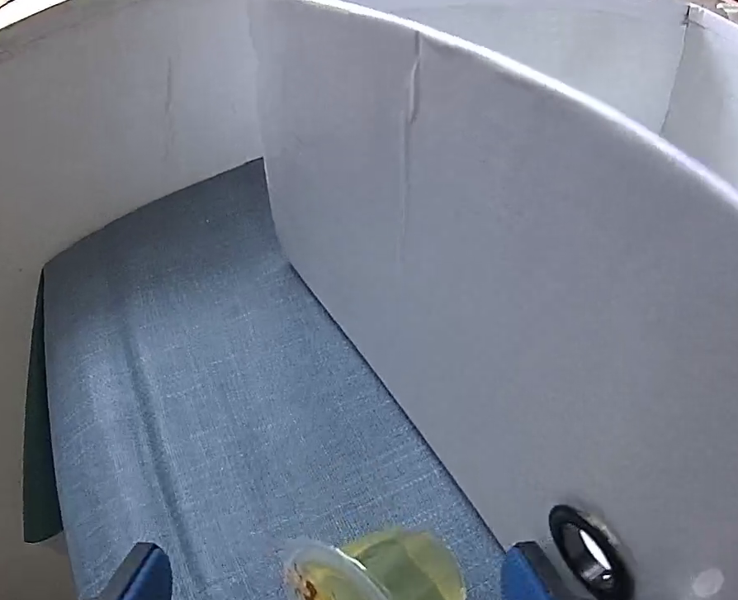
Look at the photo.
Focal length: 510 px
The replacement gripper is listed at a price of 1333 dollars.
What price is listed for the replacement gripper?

1333 dollars

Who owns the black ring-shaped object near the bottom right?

Can't tell from the photo.

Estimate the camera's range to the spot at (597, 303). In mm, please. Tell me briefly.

Around 68 mm.

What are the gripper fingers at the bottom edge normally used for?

They are used to grasp and hold objects.

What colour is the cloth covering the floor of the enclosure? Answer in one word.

Blue

